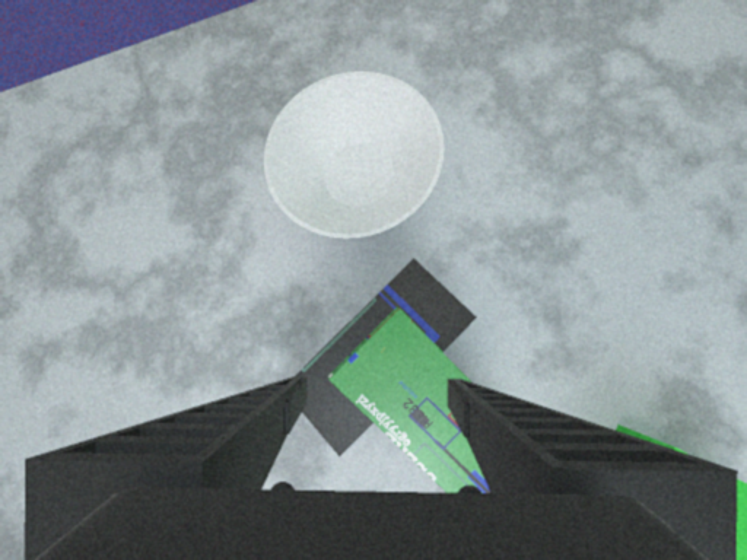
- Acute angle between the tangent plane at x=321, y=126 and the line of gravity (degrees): 46°
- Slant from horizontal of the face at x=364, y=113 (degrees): 44°
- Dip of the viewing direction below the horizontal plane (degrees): 78°
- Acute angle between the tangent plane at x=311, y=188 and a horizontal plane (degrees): 44°
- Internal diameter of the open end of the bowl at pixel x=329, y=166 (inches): 4.9 inches
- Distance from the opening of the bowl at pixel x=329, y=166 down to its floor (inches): 1.3 inches
